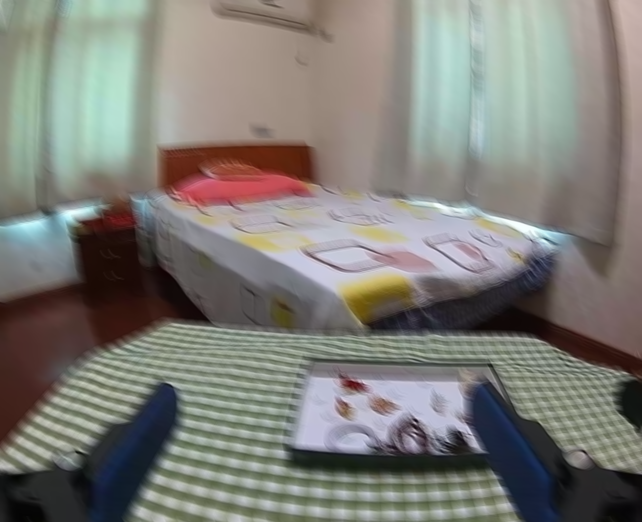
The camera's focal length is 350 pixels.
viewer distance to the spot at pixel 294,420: 44 centimetres
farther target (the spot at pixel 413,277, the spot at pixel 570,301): The spot at pixel 570,301
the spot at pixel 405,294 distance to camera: 89 centimetres
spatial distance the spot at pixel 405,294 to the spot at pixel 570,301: 134 centimetres
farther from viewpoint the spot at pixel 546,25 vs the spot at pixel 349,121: The spot at pixel 349,121
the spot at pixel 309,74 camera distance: 300 centimetres
